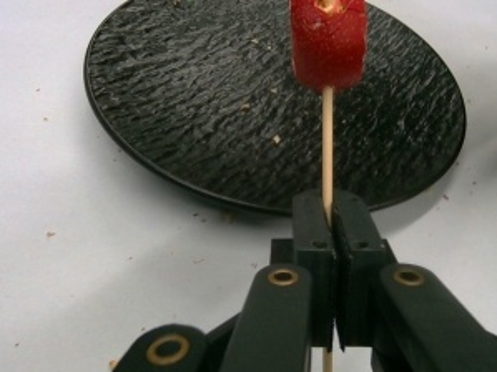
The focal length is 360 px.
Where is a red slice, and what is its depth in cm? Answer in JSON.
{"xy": [328, 25], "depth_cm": 8.5}
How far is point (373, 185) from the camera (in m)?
0.165
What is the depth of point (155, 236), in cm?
15.3
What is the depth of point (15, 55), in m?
0.204
